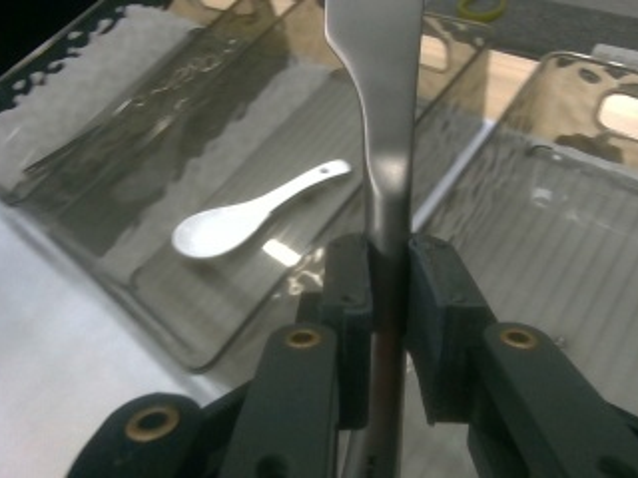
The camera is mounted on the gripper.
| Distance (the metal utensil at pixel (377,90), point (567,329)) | 21 cm. |
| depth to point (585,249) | 25 cm. |
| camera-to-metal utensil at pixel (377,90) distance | 9 cm. |
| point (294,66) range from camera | 39 cm. |
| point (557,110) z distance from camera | 27 cm. |
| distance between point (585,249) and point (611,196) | 4 cm. |
